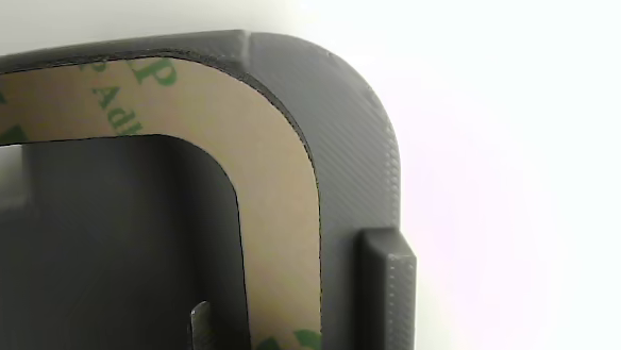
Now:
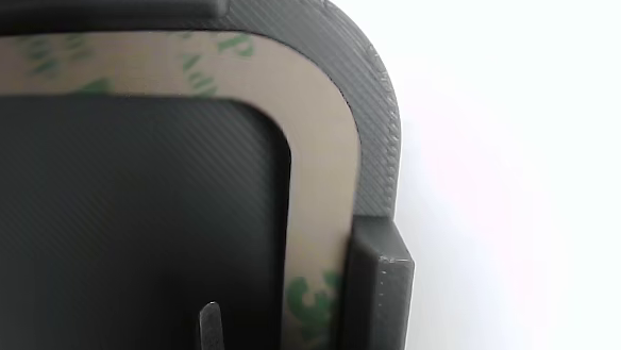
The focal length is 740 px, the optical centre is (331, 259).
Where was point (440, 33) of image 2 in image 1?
[430, 71]
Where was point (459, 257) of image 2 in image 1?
[466, 265]
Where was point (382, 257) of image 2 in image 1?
[390, 255]
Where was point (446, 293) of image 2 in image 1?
[457, 298]
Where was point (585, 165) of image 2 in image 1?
[568, 173]
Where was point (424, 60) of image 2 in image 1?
[418, 95]
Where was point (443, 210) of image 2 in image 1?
[448, 224]
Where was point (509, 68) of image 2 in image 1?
[492, 95]
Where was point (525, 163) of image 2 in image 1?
[515, 177]
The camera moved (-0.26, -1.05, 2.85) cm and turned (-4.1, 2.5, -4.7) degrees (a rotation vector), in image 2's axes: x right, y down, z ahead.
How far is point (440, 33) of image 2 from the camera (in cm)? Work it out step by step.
Same point in image 1: (430, 71)
Lens distortion: too large to triangulate
Depth ~ 17.0 cm
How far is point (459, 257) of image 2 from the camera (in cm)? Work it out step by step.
Same point in image 1: (466, 265)
Lens distortion: small
Without the rotation = (466, 265) rotated by (4.1, -2.5, 4.7) degrees = (434, 222)
Disparity in y = 222 - 257 = -35 px
Pixels from centre = 222 - 259 = -37 px
Depth = (focal length * move down - pixels from centre * move ahead) / disparity = (740 * (-1.05) - (-37) * 2.85) / (-35) = (-777 - (-105.45)) / (-35) = -671.55 / (-35) = 19.2 cm
